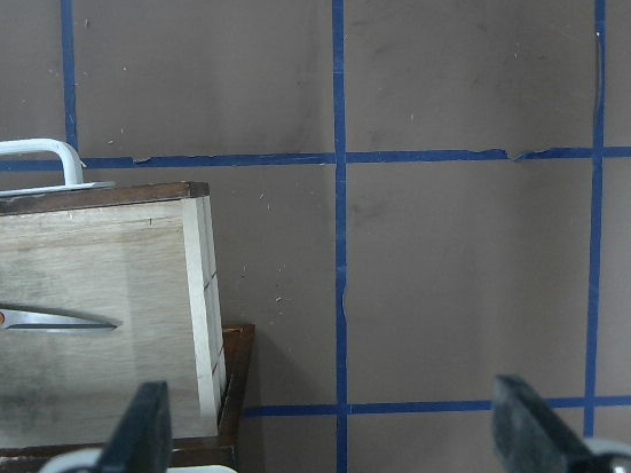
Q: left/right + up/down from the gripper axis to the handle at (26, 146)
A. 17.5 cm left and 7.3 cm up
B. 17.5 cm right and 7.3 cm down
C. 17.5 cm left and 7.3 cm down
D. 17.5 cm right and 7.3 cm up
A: A.
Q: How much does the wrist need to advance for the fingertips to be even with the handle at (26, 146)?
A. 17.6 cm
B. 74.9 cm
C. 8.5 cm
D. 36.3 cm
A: A.
